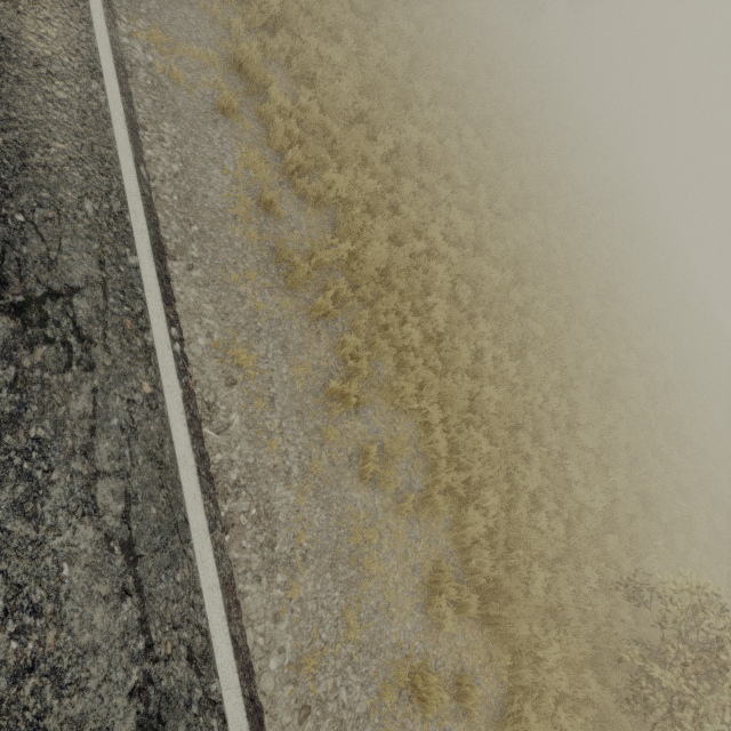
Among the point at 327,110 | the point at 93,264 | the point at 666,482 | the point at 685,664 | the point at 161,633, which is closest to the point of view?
the point at 161,633

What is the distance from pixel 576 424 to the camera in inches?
385

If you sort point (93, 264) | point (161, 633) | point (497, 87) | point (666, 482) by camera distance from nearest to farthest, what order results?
1. point (161, 633)
2. point (93, 264)
3. point (666, 482)
4. point (497, 87)

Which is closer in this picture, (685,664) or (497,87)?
(685,664)

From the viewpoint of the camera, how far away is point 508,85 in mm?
19281

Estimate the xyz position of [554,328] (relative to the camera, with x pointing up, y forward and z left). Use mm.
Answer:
(1101, 10844, -5608)

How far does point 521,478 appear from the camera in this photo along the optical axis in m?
7.44

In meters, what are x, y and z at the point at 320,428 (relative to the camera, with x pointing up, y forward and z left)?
(-0.90, 5.21, 0.64)

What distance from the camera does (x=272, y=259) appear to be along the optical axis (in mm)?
5859

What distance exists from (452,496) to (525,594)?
2108 mm

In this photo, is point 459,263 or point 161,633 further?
point 459,263

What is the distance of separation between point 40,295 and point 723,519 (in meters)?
20.9

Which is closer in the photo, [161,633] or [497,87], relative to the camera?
[161,633]

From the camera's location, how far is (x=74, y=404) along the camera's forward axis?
137 inches

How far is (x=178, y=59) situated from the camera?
6309 millimetres

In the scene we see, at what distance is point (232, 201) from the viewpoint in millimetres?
5828

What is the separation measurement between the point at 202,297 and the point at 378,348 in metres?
2.90

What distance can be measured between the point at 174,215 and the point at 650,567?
41.0ft

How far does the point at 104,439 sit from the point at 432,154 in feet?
33.4

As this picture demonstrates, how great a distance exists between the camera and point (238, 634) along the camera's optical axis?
366 centimetres

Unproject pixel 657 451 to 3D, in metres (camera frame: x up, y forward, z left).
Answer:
(-2.83, 11.98, -9.56)
